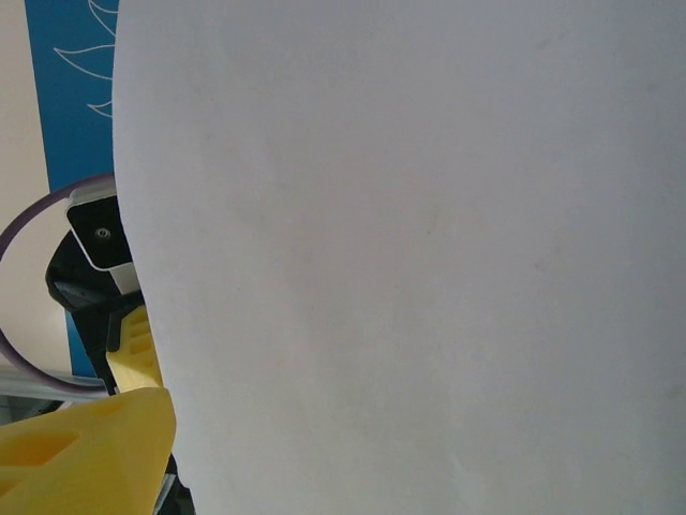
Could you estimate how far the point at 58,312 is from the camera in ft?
2.552

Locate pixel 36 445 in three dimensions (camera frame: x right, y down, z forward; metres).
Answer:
(-0.052, 0.032, 0.071)

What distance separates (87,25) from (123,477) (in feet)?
2.405

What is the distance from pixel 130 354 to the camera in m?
0.194

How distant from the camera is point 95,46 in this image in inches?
24.31

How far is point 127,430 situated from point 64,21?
29.32 inches

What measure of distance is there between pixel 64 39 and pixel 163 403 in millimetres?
733

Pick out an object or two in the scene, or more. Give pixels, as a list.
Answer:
- paper [429,259]

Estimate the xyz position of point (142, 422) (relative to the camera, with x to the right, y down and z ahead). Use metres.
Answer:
(-0.038, 0.032, 0.080)

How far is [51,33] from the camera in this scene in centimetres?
61.3

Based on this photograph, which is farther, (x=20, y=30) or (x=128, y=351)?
(x=20, y=30)

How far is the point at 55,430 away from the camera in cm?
7.1

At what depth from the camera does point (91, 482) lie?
2.58 inches

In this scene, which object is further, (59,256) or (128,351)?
(59,256)

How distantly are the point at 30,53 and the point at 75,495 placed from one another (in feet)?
2.566

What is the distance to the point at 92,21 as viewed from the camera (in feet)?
1.989

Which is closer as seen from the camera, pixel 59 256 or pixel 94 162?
pixel 59 256

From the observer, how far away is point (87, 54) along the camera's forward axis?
2.039ft
